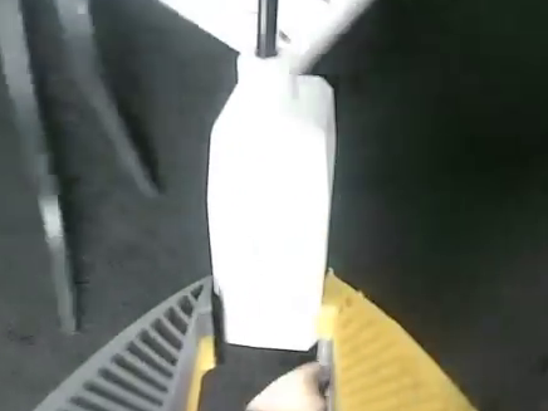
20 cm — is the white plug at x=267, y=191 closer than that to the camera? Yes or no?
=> yes
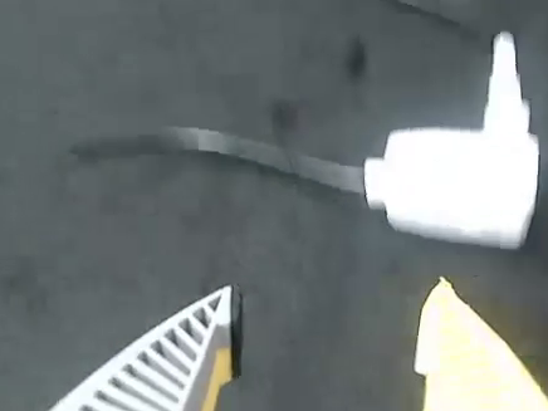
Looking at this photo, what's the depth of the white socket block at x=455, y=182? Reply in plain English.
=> Measured from the camera, the white socket block at x=455, y=182 is 20.9 cm away.
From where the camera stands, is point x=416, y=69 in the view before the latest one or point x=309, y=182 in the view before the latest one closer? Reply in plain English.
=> Of point x=416, y=69 in the view before the latest one and point x=309, y=182 in the view before the latest one, the one in front from the camera's view is point x=309, y=182 in the view before the latest one.
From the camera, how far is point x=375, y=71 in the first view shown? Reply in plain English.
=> From where the picture was taken, point x=375, y=71 in the first view shown is about 15.0 cm away.
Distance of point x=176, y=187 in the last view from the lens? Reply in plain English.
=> From the lens, point x=176, y=187 in the last view is about 25.3 cm away.
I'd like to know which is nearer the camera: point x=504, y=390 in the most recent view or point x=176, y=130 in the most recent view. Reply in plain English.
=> Between point x=504, y=390 in the most recent view and point x=176, y=130 in the most recent view, the one that comes first in depth is point x=504, y=390 in the most recent view.
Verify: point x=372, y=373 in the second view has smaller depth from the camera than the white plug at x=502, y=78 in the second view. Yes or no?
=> yes
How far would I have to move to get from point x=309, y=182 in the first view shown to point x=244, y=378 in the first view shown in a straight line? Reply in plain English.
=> Taking depth into account, point x=309, y=182 in the first view shown and point x=244, y=378 in the first view shown are 14.4 cm apart.
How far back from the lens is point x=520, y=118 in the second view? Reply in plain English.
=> Relative to the camera, point x=520, y=118 in the second view sits at a depth of 22.1 cm.
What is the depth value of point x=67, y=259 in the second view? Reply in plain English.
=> Seen from the camera, point x=67, y=259 in the second view lies at a depth of 25.2 cm.
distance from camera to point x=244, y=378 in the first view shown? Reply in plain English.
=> Looking through the camera, point x=244, y=378 in the first view shown is about 22.7 cm away.
